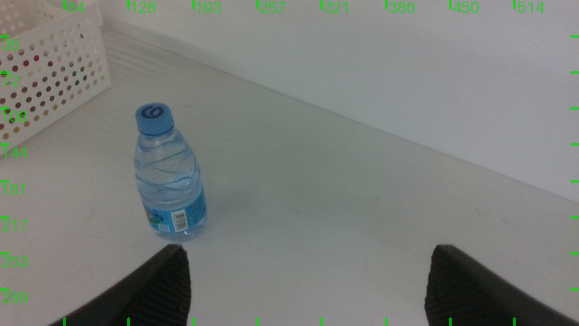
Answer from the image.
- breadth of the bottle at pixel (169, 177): 6.1cm
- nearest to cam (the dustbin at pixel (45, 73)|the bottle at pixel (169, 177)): The bottle
